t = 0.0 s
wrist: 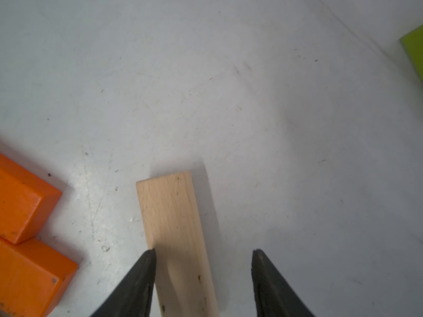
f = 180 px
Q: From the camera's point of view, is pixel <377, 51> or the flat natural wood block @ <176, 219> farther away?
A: Pixel <377, 51>
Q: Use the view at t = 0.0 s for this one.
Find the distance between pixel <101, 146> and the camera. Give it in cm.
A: 10.6 cm
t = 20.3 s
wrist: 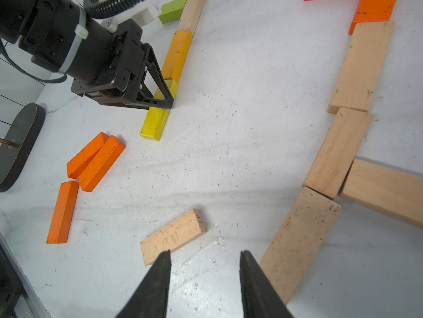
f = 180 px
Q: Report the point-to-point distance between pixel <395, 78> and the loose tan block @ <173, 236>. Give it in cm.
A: 25.5 cm
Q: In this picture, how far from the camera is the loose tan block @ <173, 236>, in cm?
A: 18.7 cm
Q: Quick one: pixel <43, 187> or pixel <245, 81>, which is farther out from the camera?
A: Pixel <43, 187>
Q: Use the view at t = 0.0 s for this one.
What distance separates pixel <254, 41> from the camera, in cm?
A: 11.8 cm
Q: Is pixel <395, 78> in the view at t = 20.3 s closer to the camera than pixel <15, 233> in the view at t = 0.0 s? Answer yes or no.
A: No
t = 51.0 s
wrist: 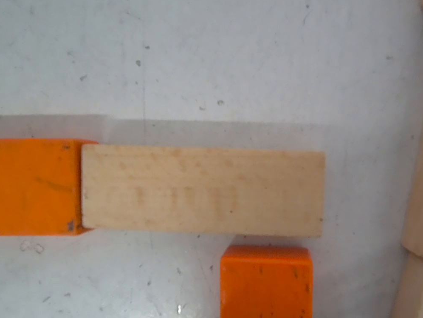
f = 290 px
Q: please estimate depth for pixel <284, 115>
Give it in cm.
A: 9.7 cm
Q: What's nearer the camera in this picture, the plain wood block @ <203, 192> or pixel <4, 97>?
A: The plain wood block @ <203, 192>
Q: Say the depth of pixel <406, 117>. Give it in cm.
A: 8.8 cm
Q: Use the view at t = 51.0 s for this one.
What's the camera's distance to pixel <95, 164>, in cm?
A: 9.8 cm
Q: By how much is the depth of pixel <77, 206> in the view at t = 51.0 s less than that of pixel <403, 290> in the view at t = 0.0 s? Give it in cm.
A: 2.3 cm
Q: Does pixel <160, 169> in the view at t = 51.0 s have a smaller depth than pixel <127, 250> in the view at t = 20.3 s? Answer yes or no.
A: Yes
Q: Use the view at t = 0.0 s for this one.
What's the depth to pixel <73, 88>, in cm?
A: 10.5 cm
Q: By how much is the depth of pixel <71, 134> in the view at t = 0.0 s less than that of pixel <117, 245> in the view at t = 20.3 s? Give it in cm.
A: 12.2 cm
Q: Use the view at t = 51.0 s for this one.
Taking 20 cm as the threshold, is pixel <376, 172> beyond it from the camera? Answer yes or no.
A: No
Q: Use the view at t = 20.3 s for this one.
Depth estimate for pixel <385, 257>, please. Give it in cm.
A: 13.4 cm
